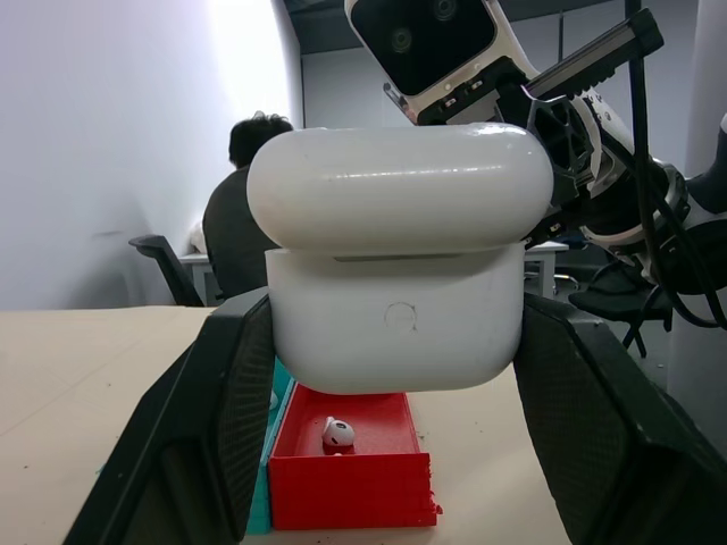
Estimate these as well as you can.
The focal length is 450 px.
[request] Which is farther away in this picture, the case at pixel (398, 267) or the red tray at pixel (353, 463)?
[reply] The red tray.
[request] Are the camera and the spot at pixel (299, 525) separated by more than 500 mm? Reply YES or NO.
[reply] NO.
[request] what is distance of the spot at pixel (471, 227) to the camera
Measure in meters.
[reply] 0.075 m.
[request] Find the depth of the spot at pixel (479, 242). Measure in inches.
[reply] 3.1 in.
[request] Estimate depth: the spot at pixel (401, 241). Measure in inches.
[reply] 3.0 in.
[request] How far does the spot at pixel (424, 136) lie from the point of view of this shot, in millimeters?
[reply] 77 mm.
